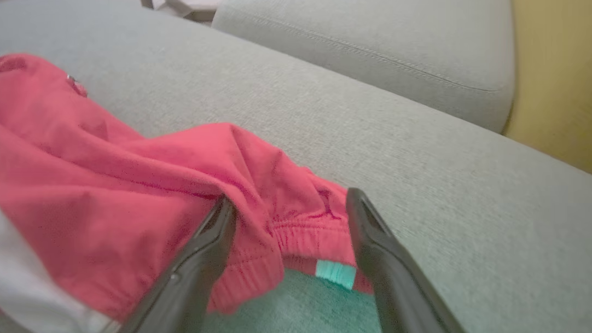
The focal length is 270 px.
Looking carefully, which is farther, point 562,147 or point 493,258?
point 562,147

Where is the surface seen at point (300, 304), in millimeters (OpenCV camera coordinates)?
(2, 70, 133)

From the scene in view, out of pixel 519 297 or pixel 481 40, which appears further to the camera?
pixel 481 40

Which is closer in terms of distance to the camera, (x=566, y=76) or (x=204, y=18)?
(x=566, y=76)

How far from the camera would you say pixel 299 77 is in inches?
11.23

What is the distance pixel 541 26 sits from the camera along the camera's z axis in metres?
0.48

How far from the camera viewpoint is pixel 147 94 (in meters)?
0.23

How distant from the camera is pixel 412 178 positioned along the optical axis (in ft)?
0.65

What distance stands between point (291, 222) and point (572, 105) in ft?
1.32

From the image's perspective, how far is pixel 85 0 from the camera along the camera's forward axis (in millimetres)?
382

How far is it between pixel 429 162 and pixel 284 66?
181mm

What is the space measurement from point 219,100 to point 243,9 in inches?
13.51

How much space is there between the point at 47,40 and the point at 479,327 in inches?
18.16

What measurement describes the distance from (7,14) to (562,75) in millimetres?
744

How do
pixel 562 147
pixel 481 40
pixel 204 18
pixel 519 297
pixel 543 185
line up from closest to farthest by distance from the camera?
1. pixel 519 297
2. pixel 543 185
3. pixel 562 147
4. pixel 481 40
5. pixel 204 18

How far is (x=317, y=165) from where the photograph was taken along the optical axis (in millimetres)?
194

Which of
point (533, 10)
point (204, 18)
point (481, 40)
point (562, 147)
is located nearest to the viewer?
point (562, 147)

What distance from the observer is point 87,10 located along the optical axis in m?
0.36

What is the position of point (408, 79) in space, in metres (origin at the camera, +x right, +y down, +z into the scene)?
(0.171, -0.133, 0.417)

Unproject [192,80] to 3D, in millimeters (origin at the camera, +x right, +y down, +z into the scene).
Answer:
(-98, -82, 254)

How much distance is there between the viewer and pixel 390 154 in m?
0.21

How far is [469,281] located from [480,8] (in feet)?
2.04

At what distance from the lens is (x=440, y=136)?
245mm
